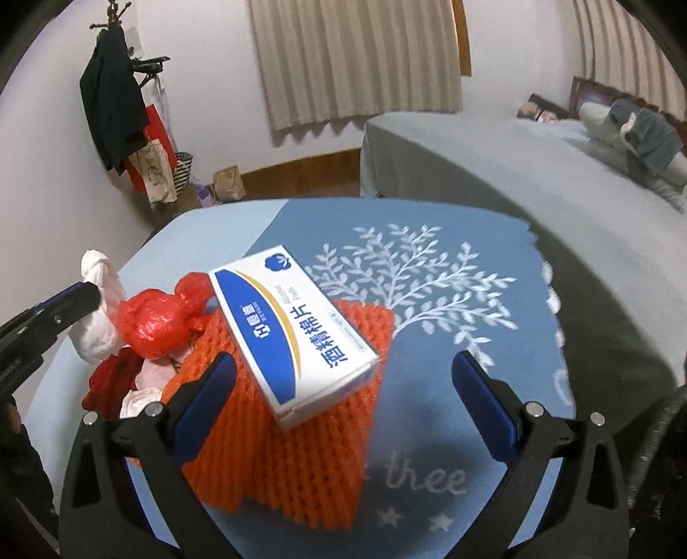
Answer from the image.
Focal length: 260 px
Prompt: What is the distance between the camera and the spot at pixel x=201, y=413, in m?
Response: around 0.074 m

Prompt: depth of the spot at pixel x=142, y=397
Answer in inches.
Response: around 4.4 in

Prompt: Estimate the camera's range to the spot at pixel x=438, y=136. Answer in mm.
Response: around 821 mm

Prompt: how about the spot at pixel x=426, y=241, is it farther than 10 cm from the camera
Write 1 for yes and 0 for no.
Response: 1

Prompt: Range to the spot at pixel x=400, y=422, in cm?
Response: around 13.5 cm

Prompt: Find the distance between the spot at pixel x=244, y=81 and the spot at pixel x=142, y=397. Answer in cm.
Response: around 204.9 cm

